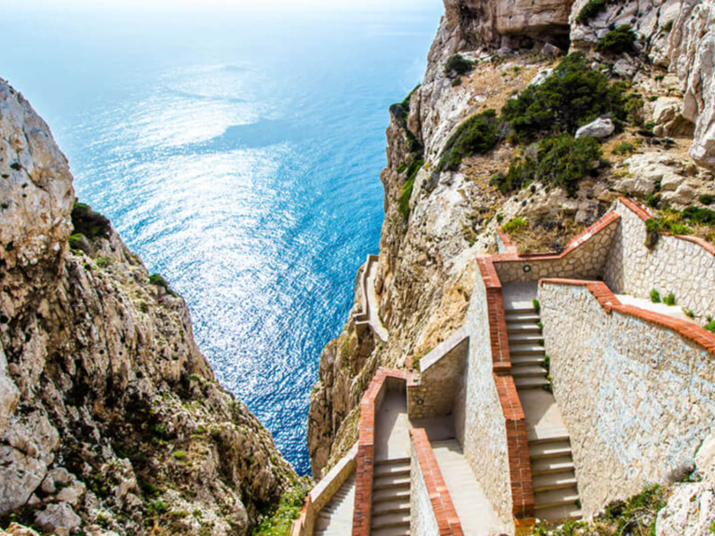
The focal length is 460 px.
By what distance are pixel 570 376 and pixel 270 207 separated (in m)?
65.6

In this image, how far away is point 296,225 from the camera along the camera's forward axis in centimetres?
6745

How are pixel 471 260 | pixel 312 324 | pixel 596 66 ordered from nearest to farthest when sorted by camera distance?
pixel 471 260 → pixel 596 66 → pixel 312 324

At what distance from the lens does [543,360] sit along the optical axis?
1182cm

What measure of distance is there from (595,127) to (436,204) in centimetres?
788

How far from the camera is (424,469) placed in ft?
37.0

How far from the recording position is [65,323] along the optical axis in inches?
515

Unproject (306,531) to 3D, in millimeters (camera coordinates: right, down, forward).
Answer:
(-1396, 7489, 13363)

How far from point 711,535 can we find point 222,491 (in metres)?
12.9

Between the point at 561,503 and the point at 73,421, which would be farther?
the point at 73,421

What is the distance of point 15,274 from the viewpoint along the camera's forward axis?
11.5 meters

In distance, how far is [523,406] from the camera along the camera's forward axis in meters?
11.2

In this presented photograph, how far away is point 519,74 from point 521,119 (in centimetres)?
1215

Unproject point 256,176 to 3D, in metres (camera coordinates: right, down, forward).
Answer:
(-16.93, -15.65, 81.14)

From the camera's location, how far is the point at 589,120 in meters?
19.1

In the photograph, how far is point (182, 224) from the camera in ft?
211

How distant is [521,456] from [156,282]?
1805 centimetres

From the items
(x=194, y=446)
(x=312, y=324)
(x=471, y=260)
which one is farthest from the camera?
(x=312, y=324)

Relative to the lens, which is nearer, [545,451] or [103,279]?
[545,451]

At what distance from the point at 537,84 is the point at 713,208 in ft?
58.5

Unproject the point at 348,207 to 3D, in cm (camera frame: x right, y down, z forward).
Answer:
(-117, -951, 7270)

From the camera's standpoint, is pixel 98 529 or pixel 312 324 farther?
pixel 312 324

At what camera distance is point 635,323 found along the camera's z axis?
26.2ft
